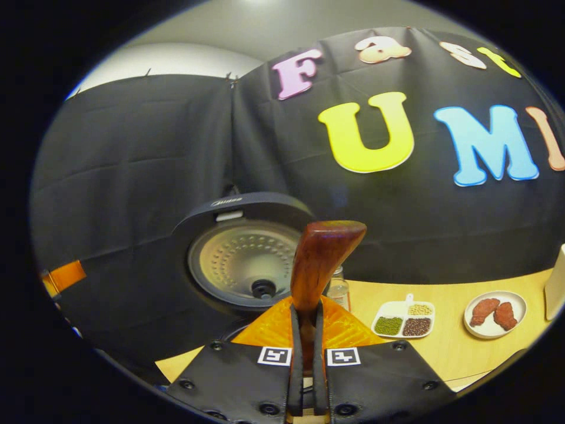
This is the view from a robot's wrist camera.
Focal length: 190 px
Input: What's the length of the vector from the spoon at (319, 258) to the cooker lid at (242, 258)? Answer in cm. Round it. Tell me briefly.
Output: I get 19 centimetres.
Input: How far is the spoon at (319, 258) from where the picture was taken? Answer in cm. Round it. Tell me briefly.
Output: Looks like 9 centimetres.
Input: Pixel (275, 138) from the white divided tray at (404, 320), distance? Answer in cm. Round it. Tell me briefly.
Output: Looks like 92 centimetres.
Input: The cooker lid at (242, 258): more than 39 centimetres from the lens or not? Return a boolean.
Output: False
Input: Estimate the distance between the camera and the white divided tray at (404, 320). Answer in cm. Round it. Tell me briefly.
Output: That's 32 centimetres.
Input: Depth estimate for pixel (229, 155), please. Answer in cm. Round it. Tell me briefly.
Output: Close to 100 centimetres.
